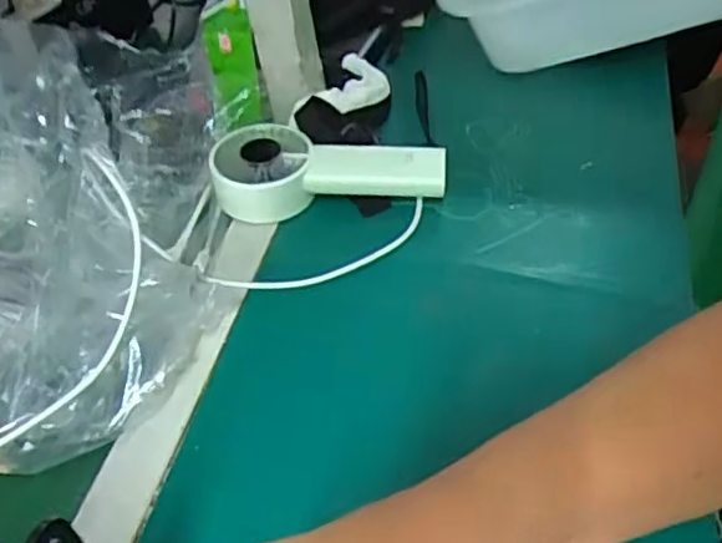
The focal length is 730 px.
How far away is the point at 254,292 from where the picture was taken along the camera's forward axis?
1.693ft

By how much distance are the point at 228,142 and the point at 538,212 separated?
0.804ft

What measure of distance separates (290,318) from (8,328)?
182mm

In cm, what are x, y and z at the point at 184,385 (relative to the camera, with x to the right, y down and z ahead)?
(-11.3, 7.3, 47.0)

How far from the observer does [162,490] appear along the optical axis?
418mm

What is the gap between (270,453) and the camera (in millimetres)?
449

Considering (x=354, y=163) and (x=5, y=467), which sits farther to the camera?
(x=354, y=163)

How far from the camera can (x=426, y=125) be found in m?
0.605

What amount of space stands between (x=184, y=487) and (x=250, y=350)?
0.339 ft

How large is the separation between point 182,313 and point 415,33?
403mm

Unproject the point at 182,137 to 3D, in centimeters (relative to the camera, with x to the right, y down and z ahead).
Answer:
(-14.9, -11.2, 61.0)

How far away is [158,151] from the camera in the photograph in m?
0.611

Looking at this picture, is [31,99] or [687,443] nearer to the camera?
[687,443]

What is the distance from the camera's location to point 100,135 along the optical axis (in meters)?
0.582

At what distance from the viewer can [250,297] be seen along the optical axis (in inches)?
20.22

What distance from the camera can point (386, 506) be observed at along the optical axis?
24.1 cm

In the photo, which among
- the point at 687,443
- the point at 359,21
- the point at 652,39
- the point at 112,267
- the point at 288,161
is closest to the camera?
the point at 687,443

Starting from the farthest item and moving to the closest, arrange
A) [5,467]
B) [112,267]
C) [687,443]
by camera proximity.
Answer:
[112,267] > [5,467] > [687,443]

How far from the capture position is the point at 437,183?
552mm

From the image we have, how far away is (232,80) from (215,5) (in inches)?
2.36

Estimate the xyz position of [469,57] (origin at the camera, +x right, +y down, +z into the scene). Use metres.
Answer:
(0.096, -0.188, 0.641)

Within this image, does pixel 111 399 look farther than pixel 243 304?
No

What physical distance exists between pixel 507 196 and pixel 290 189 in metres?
0.168
